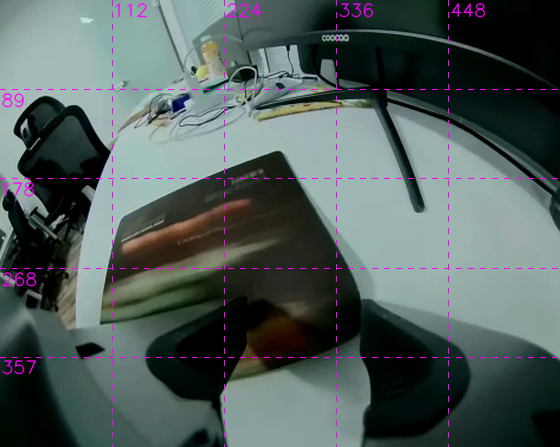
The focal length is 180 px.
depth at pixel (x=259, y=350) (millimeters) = 100
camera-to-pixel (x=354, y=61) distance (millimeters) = 247
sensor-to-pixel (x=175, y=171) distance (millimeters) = 244
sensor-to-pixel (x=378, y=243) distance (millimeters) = 121
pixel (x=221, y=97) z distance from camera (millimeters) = 391
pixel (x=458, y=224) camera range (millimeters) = 109
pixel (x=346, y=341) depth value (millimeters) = 92
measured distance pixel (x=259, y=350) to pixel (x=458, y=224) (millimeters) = 183
